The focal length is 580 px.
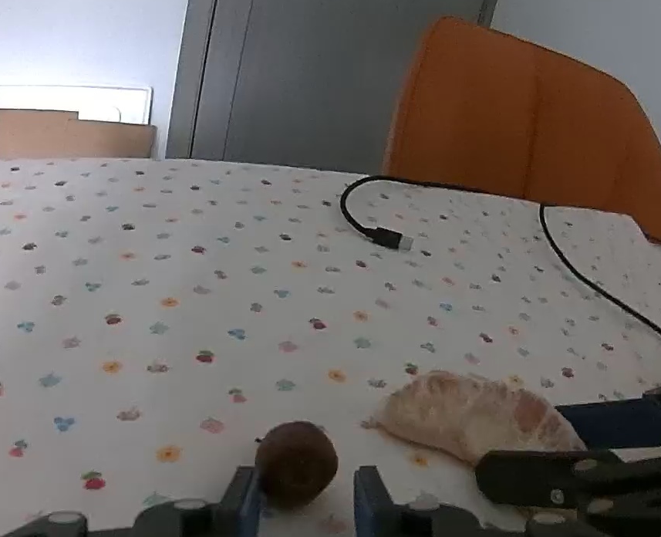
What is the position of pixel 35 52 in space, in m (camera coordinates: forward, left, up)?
(1.320, 0.774, 0.604)

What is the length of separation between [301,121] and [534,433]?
5.023 feet

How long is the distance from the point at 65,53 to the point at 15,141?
0.891ft

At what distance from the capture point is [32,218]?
0.290 metres

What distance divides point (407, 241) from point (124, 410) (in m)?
0.216

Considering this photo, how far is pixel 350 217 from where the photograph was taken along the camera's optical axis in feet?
1.210

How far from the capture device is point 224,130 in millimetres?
1585

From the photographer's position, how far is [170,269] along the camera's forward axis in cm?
27.0

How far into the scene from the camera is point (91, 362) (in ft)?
0.658

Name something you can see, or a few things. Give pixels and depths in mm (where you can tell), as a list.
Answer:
- orange chair (531, 115): 720 mm
- black USB cable (377, 231)
- small dark red-brown fruit (295, 464): 157 mm

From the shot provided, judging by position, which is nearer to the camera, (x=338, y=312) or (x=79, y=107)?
(x=338, y=312)

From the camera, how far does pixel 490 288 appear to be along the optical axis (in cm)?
33.4

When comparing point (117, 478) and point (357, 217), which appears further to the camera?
point (357, 217)

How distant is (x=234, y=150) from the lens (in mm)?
1625

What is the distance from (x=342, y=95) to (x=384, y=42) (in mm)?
202

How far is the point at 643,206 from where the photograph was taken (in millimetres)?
727

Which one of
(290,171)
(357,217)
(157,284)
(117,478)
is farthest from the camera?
(290,171)

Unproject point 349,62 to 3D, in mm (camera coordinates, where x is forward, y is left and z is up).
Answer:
(1593, -56, 599)
